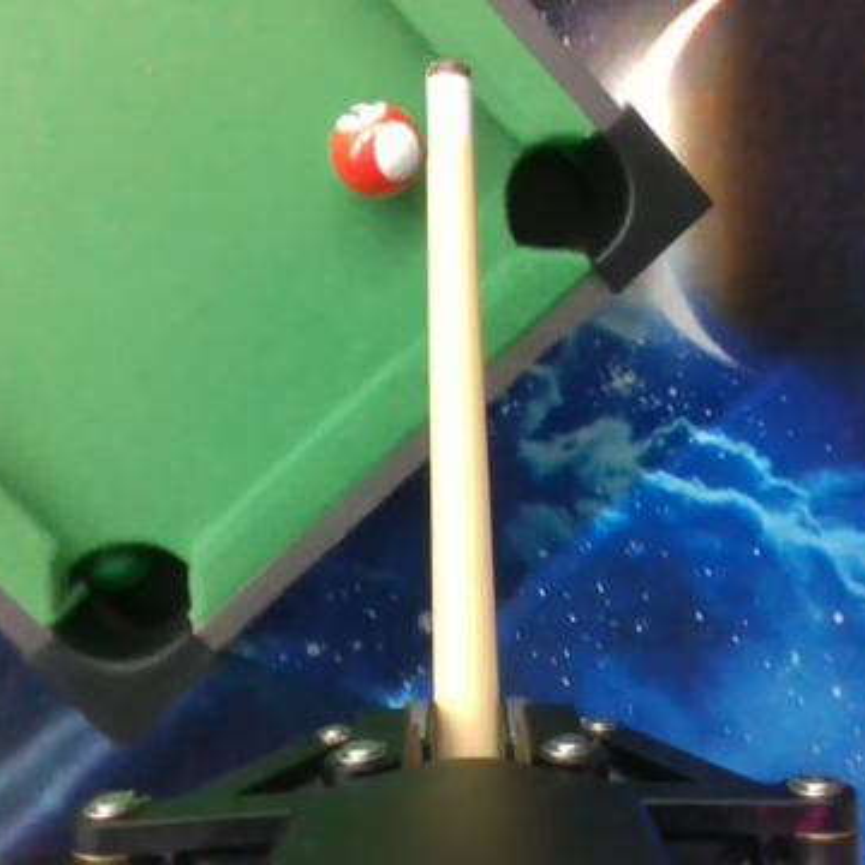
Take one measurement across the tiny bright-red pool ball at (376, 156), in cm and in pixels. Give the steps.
True size ≈ 2.5 cm
Edge pixels: (376, 102), (376, 195)
Size in pixels = 195 - 102 = 93 px
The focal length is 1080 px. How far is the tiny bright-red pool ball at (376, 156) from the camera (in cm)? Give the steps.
Distance = focal length · true size / size in pixels = 1080 · 2.5 / 93 = 29.0 cm
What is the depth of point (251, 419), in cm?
31.8
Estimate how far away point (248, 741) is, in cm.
38.5
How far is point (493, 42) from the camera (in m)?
0.30
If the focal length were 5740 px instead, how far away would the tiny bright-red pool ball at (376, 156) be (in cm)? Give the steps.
Distance = focal length · true size / size in pixels = 5740 · 2.5 / 93 = 154.3 cm
